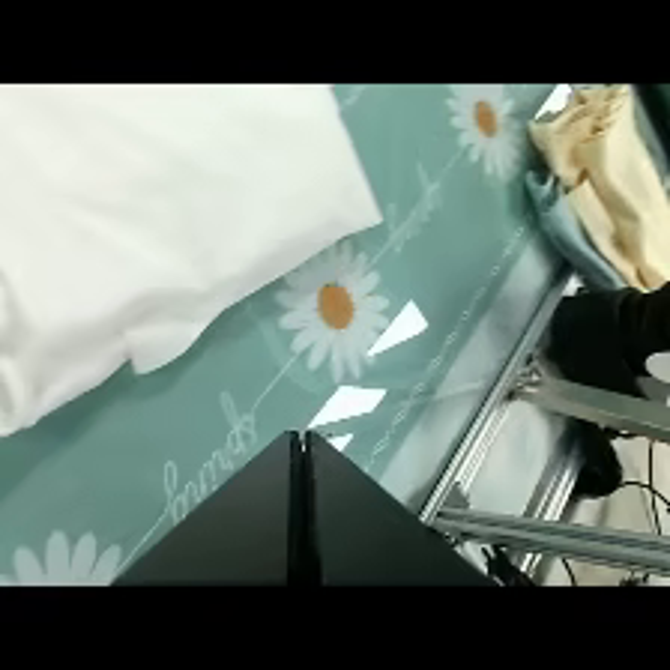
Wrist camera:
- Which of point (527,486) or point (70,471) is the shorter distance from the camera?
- Of point (527,486) and point (70,471), the shallower in depth is point (70,471).
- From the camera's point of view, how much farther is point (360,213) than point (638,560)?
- In this image, point (360,213) is behind point (638,560) by roughly 113 mm.
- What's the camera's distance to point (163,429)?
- The camera sees point (163,429) at a depth of 458 mm.
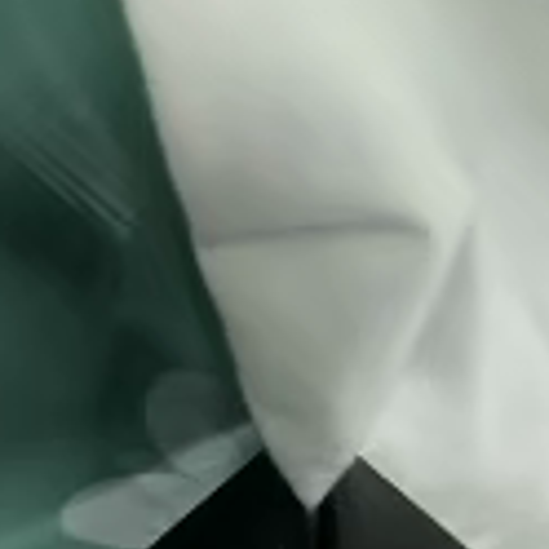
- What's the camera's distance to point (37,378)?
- The camera sees point (37,378) at a depth of 134 mm.
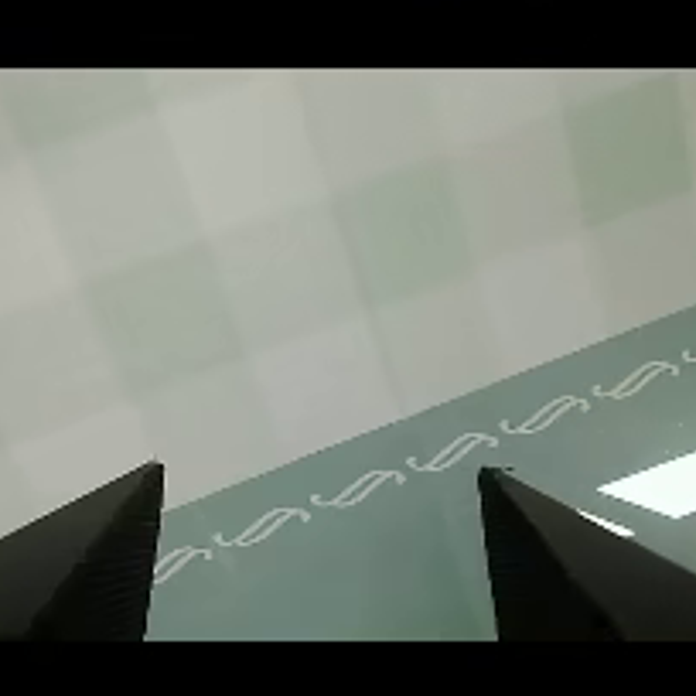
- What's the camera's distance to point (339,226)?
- The camera sees point (339,226) at a depth of 247 mm.
